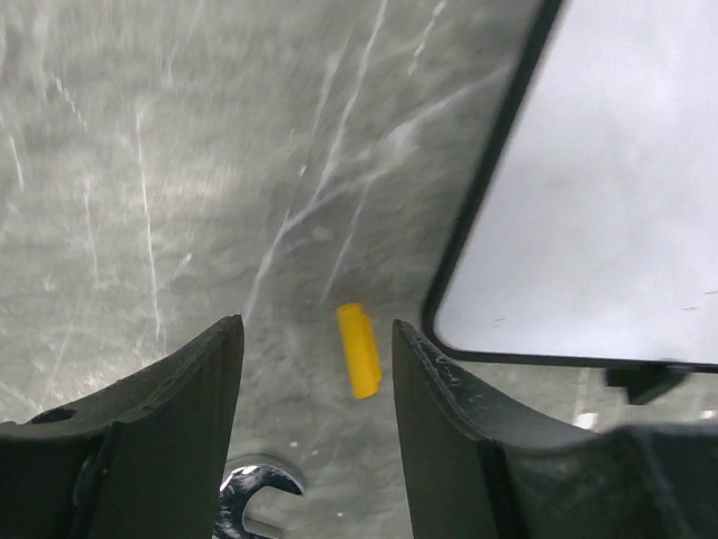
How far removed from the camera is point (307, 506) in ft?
0.754

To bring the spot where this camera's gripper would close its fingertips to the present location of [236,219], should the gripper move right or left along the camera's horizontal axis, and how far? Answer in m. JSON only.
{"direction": "left", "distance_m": 0.040}

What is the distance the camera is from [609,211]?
0.170m

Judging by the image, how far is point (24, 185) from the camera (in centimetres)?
18.7

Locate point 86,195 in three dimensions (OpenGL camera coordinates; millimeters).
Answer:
(-111, 30, -192)

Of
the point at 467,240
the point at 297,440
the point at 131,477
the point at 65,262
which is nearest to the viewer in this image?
the point at 131,477

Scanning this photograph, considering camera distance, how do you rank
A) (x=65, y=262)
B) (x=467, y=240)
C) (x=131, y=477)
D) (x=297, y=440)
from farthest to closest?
1. (x=297, y=440)
2. (x=65, y=262)
3. (x=467, y=240)
4. (x=131, y=477)

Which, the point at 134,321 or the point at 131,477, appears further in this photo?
the point at 134,321

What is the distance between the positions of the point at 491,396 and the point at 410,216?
0.475 feet

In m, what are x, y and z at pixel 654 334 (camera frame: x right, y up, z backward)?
(0.128, -0.028, -0.215)

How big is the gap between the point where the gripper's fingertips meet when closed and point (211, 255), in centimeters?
8.1

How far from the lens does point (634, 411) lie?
0.267 meters

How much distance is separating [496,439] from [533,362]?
165 millimetres

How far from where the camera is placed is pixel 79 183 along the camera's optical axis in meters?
0.191

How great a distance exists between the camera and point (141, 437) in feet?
0.221

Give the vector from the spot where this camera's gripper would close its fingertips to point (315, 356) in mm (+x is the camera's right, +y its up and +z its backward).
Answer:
(-7, -22, -73)

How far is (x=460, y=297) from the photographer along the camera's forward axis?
18.6 centimetres

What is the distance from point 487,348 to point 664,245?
7.6 cm

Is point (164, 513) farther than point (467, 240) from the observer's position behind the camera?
No

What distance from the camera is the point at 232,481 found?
21.5 cm

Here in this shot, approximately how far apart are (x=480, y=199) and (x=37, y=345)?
18.5cm

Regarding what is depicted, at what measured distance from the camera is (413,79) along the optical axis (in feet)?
0.716

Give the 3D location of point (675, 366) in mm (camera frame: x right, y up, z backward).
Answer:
(145, -45, -227)

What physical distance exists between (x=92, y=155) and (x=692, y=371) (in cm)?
28.5

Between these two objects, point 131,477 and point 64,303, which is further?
point 64,303

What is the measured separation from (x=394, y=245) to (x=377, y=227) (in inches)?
0.46

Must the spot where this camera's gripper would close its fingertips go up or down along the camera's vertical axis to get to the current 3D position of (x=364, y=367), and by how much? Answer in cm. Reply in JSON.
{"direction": "down", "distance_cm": 2.6}
